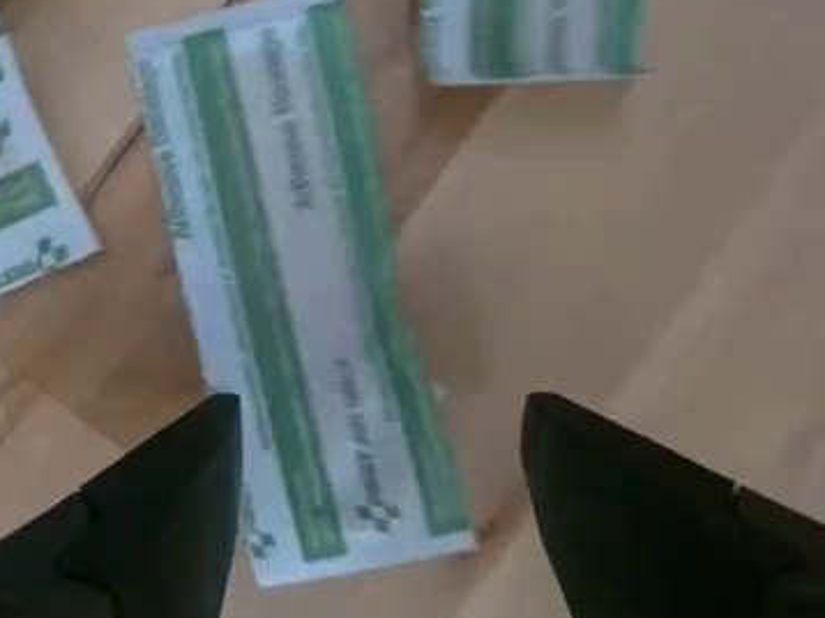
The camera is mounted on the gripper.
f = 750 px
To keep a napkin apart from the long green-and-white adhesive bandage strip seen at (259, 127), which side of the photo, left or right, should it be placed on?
right

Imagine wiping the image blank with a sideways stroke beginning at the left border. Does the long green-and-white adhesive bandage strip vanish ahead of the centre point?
yes

